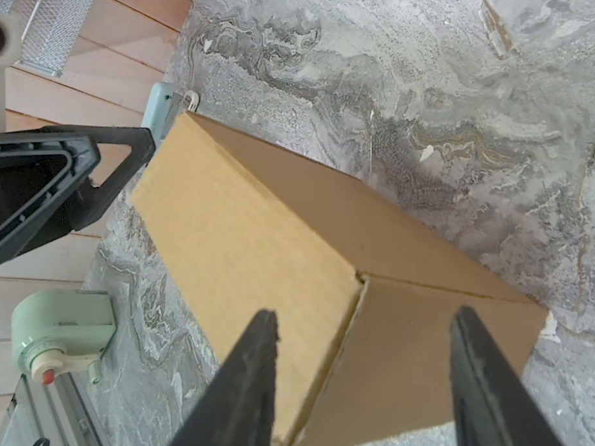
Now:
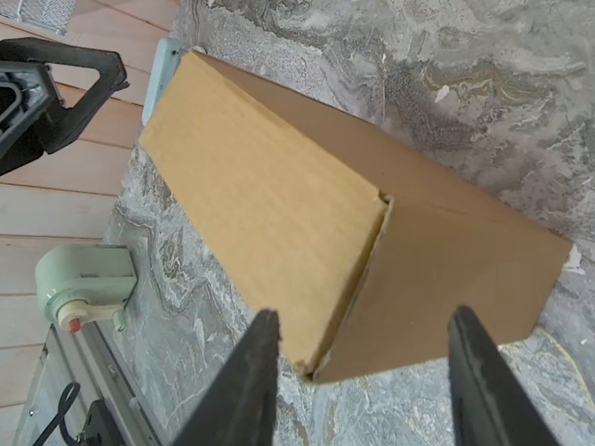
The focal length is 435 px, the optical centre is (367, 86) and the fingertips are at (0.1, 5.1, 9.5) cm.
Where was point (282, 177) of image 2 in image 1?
[267, 249]
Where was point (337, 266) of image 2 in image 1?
[315, 343]
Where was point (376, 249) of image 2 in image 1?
[351, 328]
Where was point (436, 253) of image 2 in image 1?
[411, 329]
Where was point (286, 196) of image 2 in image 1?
[270, 268]
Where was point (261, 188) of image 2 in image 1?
[246, 258]
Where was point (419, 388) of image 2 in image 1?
out of view
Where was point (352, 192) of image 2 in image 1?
[331, 270]
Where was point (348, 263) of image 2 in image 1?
[324, 341]
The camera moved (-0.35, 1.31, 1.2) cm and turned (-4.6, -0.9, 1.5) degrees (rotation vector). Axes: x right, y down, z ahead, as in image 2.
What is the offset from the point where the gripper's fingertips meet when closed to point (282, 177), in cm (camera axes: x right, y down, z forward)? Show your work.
Match in image 1: (267, 249)
Lens distortion: small, but non-square pixels can throw off triangulation
Depth by eye ≈ 14.4 cm
Right of the camera ≈ -2.8 cm
Down from the camera ≈ 2.8 cm
Offset = (right, down, depth) − fingertips = (-2.8, 2.8, 14.4) − (0.1, 5.1, 9.5) = (-2.9, -2.3, 4.9) cm
Is that point where the fingertips would close? no
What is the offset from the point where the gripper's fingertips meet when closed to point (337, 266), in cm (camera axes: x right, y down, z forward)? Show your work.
Match in image 1: (315, 343)
Lens distortion: small, but non-square pixels can throw off triangulation
Depth by eye ≈ 12.0 cm
Right of the camera ≈ -0.8 cm
Down from the camera ≈ 4.6 cm
Offset = (right, down, depth) − fingertips = (-0.8, 4.6, 12.0) − (0.1, 5.1, 9.5) = (-0.9, -0.5, 2.5) cm
Is that point where the fingertips would close? no
